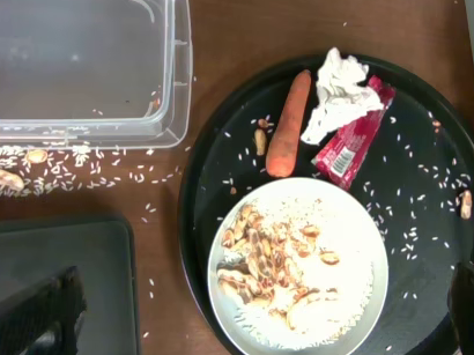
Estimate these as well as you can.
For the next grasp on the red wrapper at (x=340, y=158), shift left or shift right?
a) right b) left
a)
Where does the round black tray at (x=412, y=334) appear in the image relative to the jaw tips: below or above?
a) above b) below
b)
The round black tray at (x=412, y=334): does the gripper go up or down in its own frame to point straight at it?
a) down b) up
a)
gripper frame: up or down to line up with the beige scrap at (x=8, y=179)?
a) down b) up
a)
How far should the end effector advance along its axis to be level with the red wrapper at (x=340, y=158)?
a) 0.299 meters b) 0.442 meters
a)
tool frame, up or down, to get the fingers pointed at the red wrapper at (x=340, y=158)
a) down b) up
a)
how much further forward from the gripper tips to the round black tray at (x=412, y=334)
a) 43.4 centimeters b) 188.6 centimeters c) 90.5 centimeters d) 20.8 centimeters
d)
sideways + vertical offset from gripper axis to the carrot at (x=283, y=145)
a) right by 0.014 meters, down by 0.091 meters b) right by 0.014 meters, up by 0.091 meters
a)
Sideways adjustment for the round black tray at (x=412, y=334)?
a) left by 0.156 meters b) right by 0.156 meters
b)
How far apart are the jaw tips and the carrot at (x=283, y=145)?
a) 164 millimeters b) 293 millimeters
b)
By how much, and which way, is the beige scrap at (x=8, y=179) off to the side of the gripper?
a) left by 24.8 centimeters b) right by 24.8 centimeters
a)
